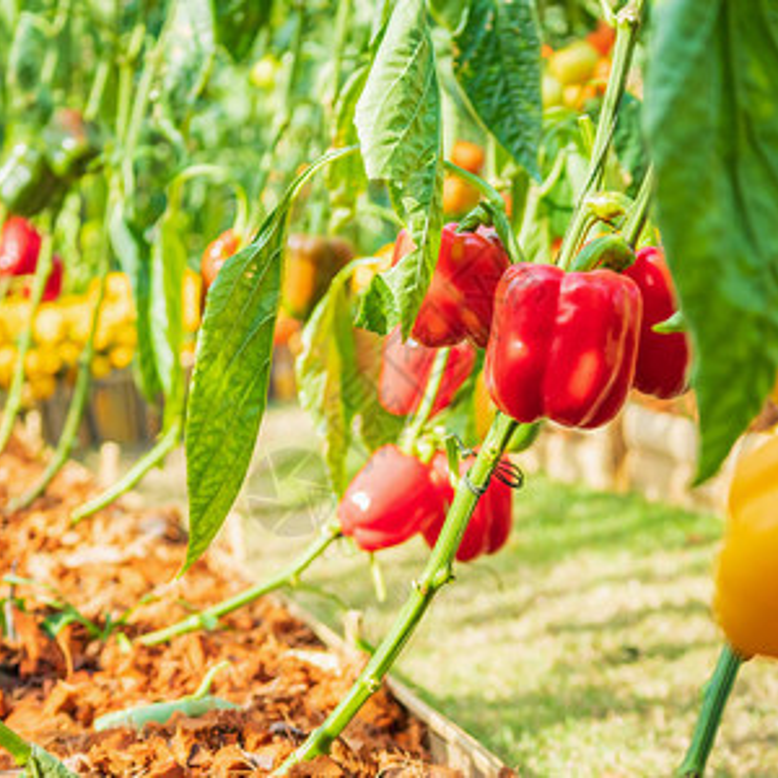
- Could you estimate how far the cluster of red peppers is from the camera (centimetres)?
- about 75.6 centimeters
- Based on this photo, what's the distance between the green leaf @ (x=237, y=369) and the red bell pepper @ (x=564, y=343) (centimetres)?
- about 15.6 centimeters
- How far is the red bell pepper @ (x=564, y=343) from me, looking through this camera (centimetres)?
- about 74.5 centimeters
